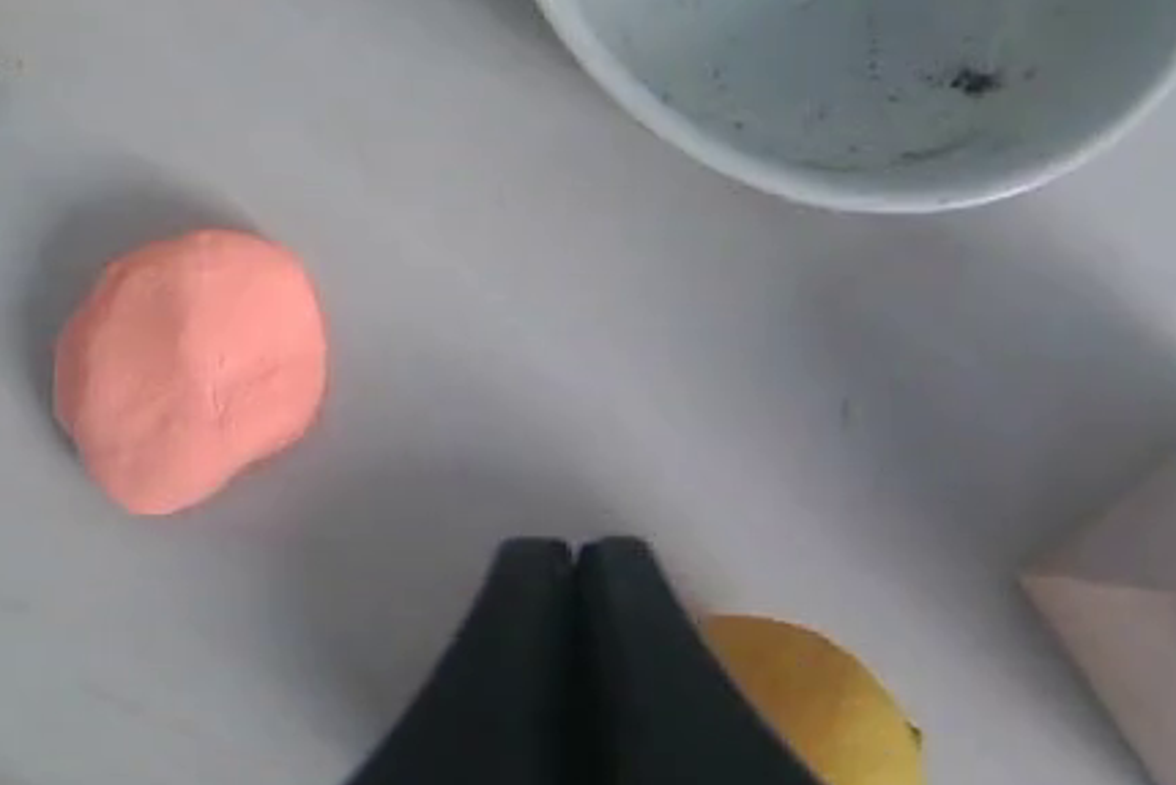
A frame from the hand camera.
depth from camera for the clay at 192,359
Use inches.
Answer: 9.4
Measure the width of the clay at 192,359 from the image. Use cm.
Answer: 4.9
